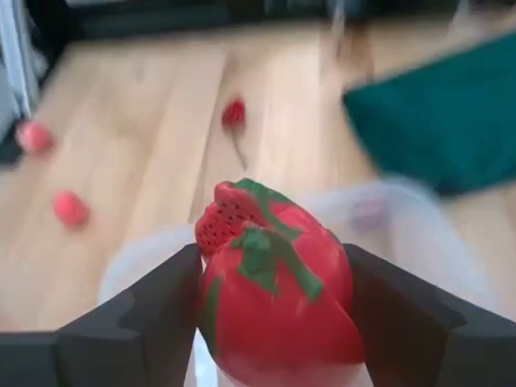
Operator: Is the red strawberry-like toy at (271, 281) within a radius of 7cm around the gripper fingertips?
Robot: Yes.
